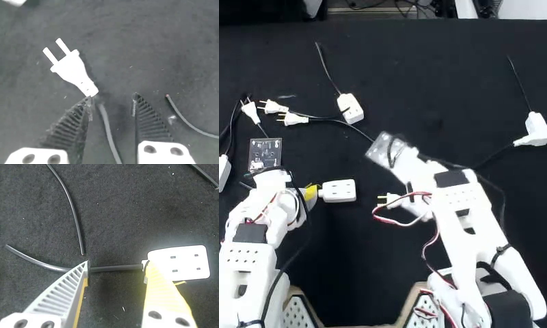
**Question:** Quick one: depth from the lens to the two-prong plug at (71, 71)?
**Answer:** 13.3cm

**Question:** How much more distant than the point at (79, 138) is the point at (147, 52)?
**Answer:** 4.8cm

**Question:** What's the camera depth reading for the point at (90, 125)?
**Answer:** 15.1cm

